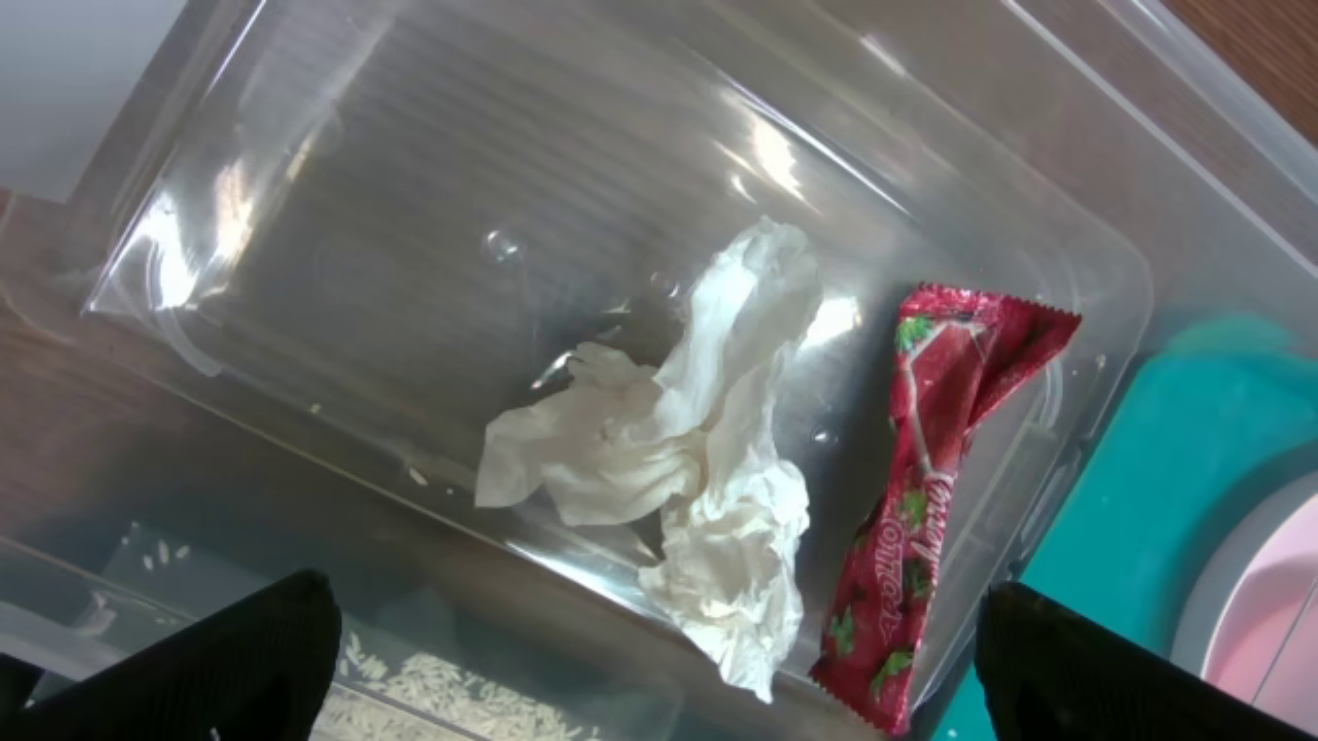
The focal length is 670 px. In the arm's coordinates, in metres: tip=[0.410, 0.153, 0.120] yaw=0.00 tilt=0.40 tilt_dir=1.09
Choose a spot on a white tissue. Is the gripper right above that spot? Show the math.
White tissue: at (647, 441)
Spot straight below the gripper: (595, 467)
Offset right in the image ≈ 0.011 m
Offset up in the image ≈ 0.010 m
Image right, in the arm's axes = (cos(yaw), sin(yaw)) = (cos(0.00), sin(0.00)) = (1.000, 0.000)
Image up, in the arm's axes = (-sin(yaw), cos(yaw)) = (0.000, 1.000)
Move = offset right × image right + offset up × image up = 0.011 × (1.000, 0.000) + 0.010 × (0.000, 1.000) = (0.011, 0.010) m
Target = tip + move = (0.410, 0.153) + (0.011, 0.010) = (0.421, 0.163) m
Distance to move = √(0.011² + 0.010²) = 0.015 m
Lined up (within 0.02 m)? 0.015 < 0.02, so yes
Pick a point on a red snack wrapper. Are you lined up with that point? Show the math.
Red snack wrapper: at (977, 338)
Spot straight below the gripper: (595, 467)
Offset right in the image ≈ 0.125 m
Offset up in the image ≈ 0.034 m
Image right, in the arm's axes = (cos(yaw), sin(yaw)) = (cos(0.00), sin(0.00)) = (1.000, 0.000)
Image up, in the arm's axes = (-sin(yaw), cos(yaw)) = (0.000, 1.000)
Move = offset right × image right + offset up × image up = 0.125 × (1.000, 0.000) + 0.034 × (0.000, 1.000) = (0.125, 0.034) m
Target = tip + move = (0.410, 0.153) + (0.125, 0.034) = (0.535, 0.187) m
Distance to move = √(0.125² + 0.034²) = 0.130 m
Lined up (within 0.02 m)? 0.130 ≥ 0.02, so no
